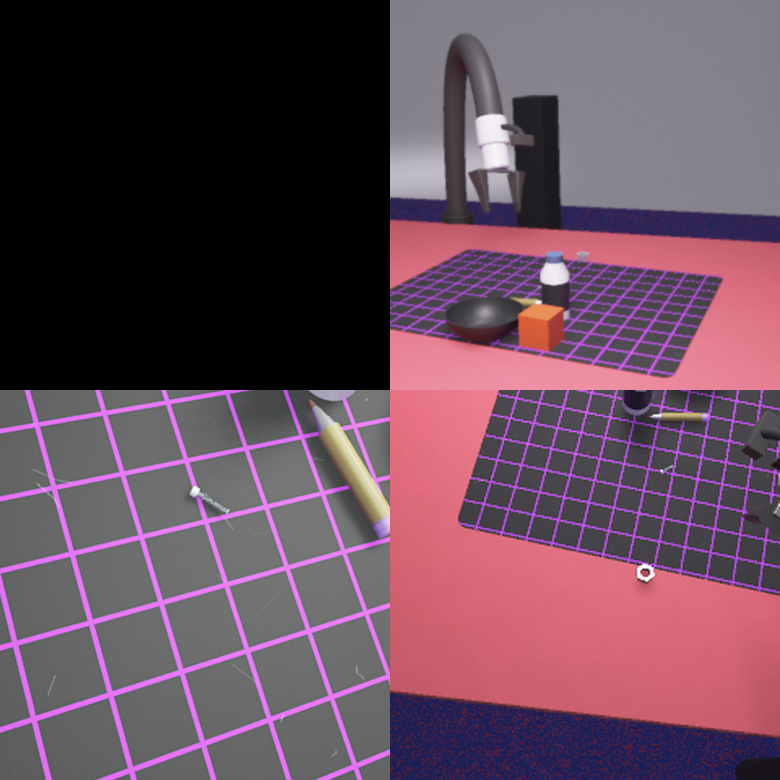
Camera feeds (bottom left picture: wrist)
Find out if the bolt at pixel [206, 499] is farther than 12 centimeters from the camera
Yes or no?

Yes.

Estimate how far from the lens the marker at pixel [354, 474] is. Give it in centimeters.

Close to 29.4 centimeters.

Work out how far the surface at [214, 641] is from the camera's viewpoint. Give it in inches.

Depth: 10.6 inches.

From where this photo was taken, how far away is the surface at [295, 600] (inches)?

It's about 11.1 inches away.

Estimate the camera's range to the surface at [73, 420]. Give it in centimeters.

Estimated at 27.9 centimeters.

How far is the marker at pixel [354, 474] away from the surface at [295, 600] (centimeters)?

Just about 9.3 centimeters.

